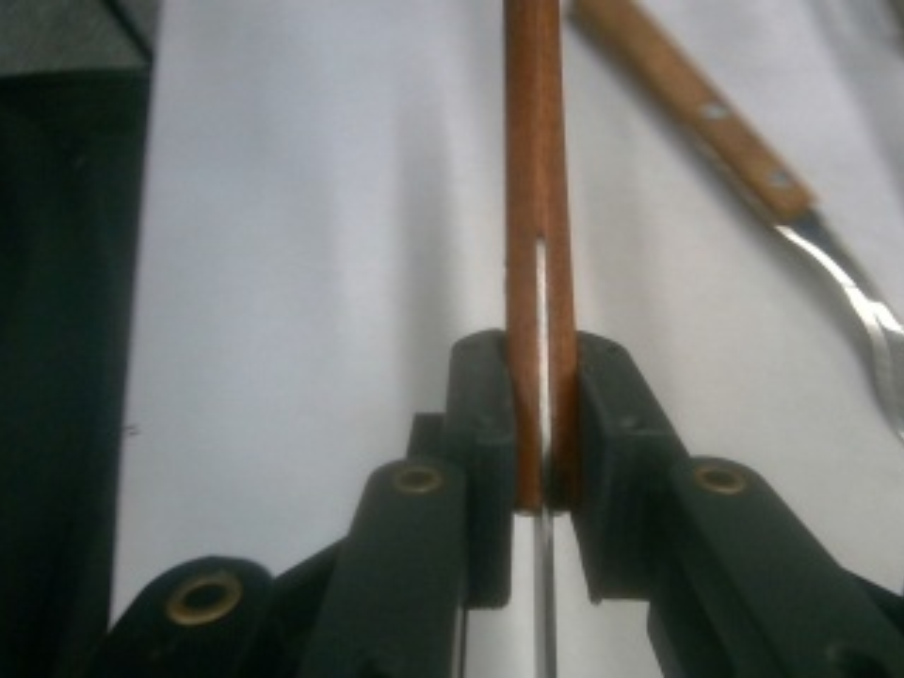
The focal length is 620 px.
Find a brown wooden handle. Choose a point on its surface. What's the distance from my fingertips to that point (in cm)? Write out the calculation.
Where the fingertips would meet: at (527, 375), depth ~ 11.2 cm
Brown wooden handle: at (781, 196), depth ~ 16.3 cm
Ahead = object depth - fingertip depth = 16.3 - 11.2 = 5.1 cm
Right of the fingertips ~ 7.2 cm
Down from the fingertips ~ -4.5 cm
Distance = sqrt(ahead**2 + right**2 + down**2) = sqrt(5.1**2 + 7.2**2 + (-4.5)**2) = 9.9 cm
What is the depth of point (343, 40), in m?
0.190
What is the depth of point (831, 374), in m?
0.160
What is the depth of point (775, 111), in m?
0.188
